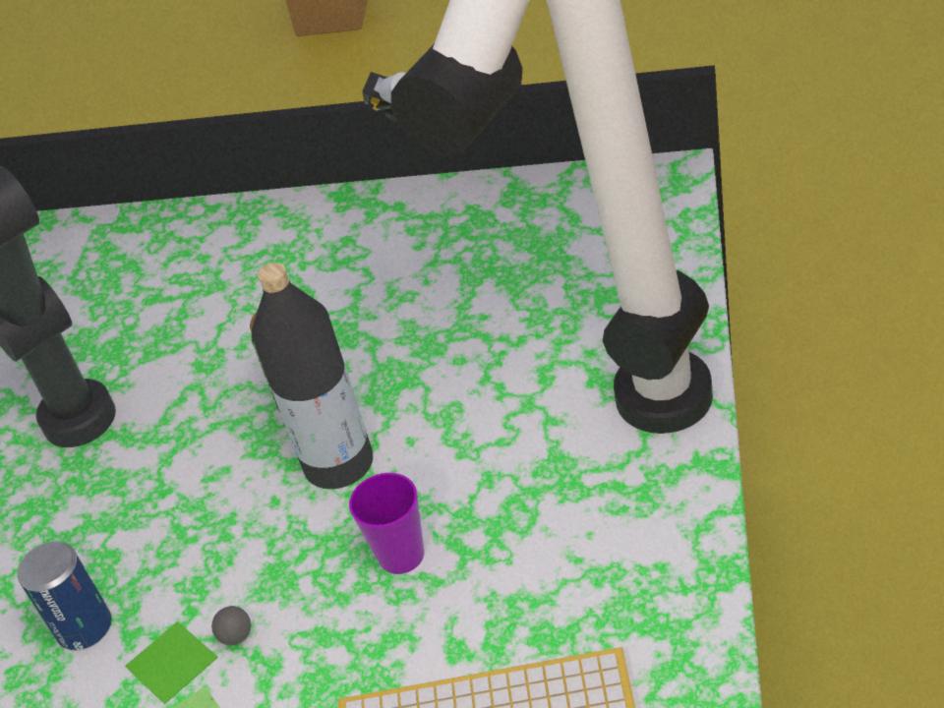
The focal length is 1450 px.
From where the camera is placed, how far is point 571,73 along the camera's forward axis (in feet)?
4.65

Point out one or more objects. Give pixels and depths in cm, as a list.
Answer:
- tile (171, 662): 159.4 cm
- can (64, 595): 156.0 cm

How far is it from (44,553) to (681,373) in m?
0.74

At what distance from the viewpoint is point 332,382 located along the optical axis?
1630mm

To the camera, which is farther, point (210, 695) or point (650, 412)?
point (650, 412)

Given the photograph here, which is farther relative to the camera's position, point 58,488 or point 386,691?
point 58,488

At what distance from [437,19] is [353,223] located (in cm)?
192.2

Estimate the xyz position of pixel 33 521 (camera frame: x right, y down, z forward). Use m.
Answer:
(-0.537, 0.205, 1.780)

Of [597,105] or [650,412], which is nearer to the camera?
[597,105]

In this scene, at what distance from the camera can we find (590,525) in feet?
5.36

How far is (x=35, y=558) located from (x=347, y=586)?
1.115 ft

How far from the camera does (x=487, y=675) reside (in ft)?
4.93

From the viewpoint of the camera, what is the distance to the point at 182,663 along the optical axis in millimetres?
1590

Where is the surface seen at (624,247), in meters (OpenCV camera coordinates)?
(0.163, -0.114, 1.549)

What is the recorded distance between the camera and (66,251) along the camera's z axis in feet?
7.08

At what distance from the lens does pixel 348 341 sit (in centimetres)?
191.5

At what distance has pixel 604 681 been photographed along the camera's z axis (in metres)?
1.47

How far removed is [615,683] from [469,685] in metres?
0.15
